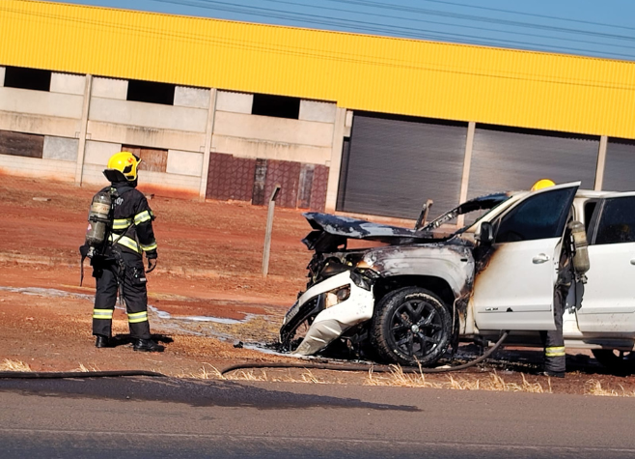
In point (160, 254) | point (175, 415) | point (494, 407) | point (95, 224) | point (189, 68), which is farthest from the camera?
point (189, 68)

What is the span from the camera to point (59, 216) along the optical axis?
1149 inches

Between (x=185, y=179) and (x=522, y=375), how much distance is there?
30051 millimetres

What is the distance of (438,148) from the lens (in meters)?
39.7

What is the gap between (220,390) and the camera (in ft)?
24.8

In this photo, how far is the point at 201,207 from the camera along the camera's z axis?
36.4 m

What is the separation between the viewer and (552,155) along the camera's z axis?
39.7 metres

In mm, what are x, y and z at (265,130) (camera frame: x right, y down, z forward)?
(-2050, -3908, 38875)

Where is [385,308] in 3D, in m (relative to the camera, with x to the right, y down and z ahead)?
(0.67, 0.77, 9.58)

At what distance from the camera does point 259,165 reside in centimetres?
3888

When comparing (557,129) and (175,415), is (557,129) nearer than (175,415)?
No

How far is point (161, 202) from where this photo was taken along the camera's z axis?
118 feet

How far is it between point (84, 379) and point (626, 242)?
17.7 ft

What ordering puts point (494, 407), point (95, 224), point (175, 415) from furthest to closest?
point (95, 224) > point (494, 407) > point (175, 415)

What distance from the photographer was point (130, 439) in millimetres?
5715

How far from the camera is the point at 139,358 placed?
944cm

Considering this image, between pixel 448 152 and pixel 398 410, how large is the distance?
1302 inches

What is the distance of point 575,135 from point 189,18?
1611 centimetres

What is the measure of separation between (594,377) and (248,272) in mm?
12834

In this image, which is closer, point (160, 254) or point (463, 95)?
point (160, 254)

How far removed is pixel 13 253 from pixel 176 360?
11947mm

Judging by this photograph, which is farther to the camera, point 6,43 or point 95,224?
point 6,43

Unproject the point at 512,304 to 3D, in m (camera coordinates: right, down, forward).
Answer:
(1.91, 0.74, 9.59)
